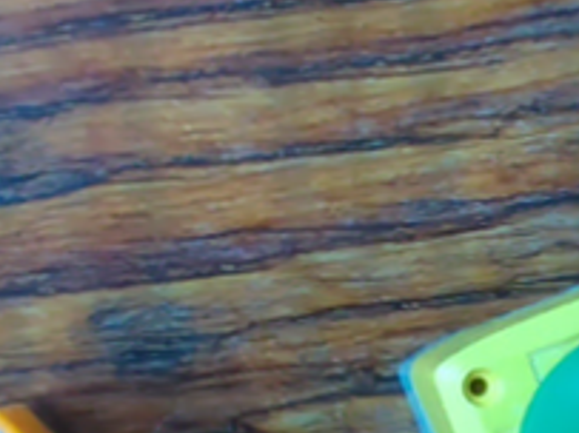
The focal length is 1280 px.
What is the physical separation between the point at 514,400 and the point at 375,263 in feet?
0.263

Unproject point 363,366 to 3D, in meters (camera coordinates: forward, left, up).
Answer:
(0.347, -0.020, -0.040)

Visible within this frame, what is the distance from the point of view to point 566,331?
28.3 cm

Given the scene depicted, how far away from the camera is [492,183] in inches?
13.92

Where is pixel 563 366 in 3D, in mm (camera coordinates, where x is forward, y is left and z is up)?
(266, -56, -31)

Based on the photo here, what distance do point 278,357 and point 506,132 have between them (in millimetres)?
87

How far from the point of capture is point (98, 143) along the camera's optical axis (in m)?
0.352

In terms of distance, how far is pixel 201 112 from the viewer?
1.160ft

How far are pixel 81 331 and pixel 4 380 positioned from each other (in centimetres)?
2.5

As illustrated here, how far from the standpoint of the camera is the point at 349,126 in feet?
1.162

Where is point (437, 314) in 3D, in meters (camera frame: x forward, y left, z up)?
(0.349, -0.040, -0.027)

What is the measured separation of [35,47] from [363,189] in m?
0.098

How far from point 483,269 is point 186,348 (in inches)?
3.27

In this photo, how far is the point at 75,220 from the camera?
1.146 feet

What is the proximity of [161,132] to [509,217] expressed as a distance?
9.7cm

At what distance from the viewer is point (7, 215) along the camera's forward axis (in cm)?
34.9

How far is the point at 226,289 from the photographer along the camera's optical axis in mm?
349

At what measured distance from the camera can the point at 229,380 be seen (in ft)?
1.135
